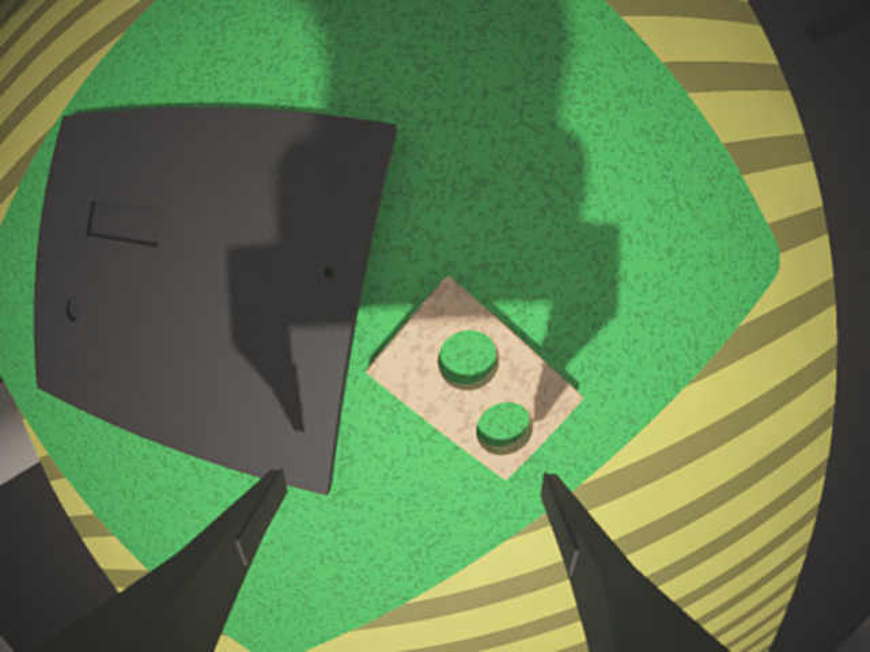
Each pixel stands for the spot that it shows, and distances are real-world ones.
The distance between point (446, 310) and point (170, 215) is 12.0cm.
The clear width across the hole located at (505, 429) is 2.4cm.
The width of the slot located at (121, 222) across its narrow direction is 1.7cm.
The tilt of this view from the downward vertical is 9°.
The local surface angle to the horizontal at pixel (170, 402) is 0°.
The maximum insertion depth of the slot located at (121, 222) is 0.3cm.
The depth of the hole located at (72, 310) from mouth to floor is 0.3cm.
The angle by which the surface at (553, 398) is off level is 0°.
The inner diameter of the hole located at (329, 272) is 0.4cm.
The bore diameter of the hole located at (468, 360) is 2.4cm.
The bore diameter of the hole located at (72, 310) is 1.2cm.
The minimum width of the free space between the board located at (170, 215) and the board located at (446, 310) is 0.8cm.
